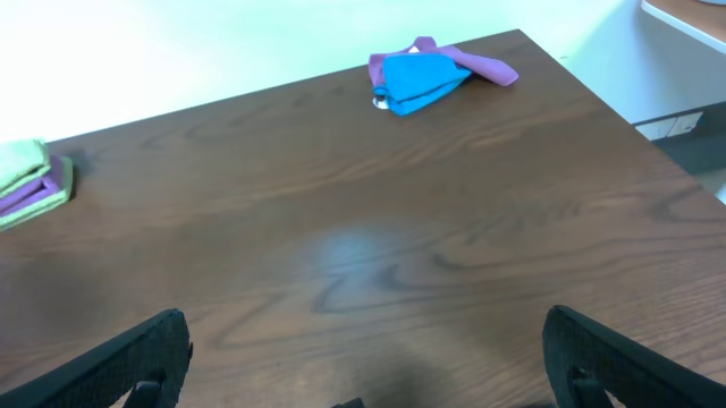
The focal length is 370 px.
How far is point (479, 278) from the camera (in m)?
0.48
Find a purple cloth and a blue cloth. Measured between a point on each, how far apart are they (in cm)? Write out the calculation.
Purple cloth: at (488, 67), depth ≈ 70.7 cm
Blue cloth: at (424, 75), depth ≈ 69.6 cm
Difference across the image ≈ 12.7 cm
Depth difference = 70.7 − 69.6 = 1.1 cm
Straight-line distance = √(difference across the image² + depth difference²) = √(12.7² + 1.1²) = 12.7 cm
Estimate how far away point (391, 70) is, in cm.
72.1
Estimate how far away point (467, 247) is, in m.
0.51
